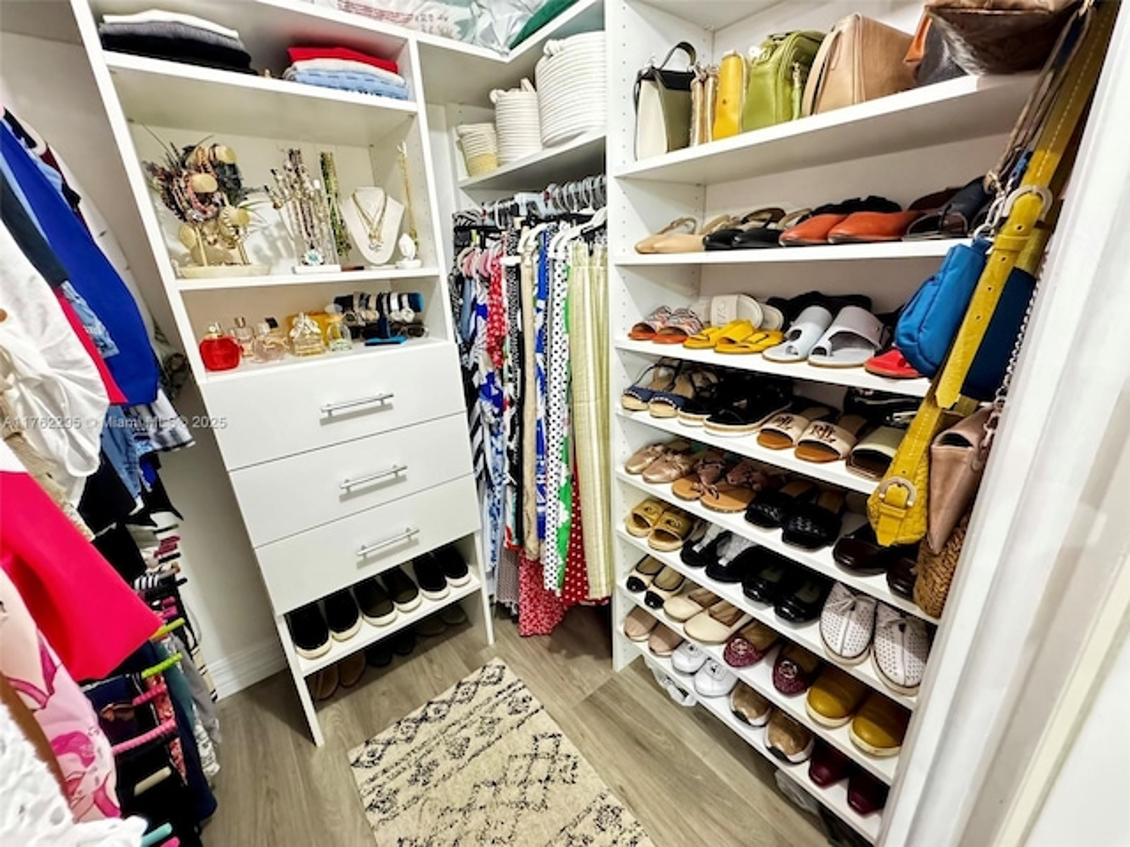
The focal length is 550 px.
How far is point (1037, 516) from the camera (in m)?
0.593
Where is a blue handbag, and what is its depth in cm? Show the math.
Location: (949, 313)
Edges: (931, 376), (991, 242)
Apparent size = sqrt((991 - 931)^2 + (376 - 242)^2) = 147 px
True size ≈ 19.9 cm
Depth = focal length * true size / apparent size = 550 * 19.9 / 147 = 74.5 cm
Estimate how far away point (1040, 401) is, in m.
0.596
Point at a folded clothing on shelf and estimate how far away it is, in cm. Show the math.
Location: (177, 41)
Edges: (99, 29), (249, 55)
Apparent size = sqrt((249 - 99)^2 + (55 - 29)^2) = 152 px
True size ≈ 30.5 cm
Depth = focal length * true size / apparent size = 550 * 30.5 / 152 = 110.4 cm
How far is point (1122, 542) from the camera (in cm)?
52.5
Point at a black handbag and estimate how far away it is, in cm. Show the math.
Location: (664, 106)
Edges: (652, 156), (680, 41)
Apparent size = sqrt((680 - 652)^2 + (156 - 41)^2) = 118 px
True size ≈ 26.9 cm
Depth = focal length * true size / apparent size = 550 * 26.9 / 118 = 125.4 cm
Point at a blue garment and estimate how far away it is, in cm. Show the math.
Location: (350, 82)
Edges: (285, 74), (406, 90)
Apparent size = sqrt((406 - 285)^2 + (90 - 74)^2) = 122 px
True size ≈ 28.6 cm
Depth = focal length * true size / apparent size = 550 * 28.6 / 122 = 128.9 cm
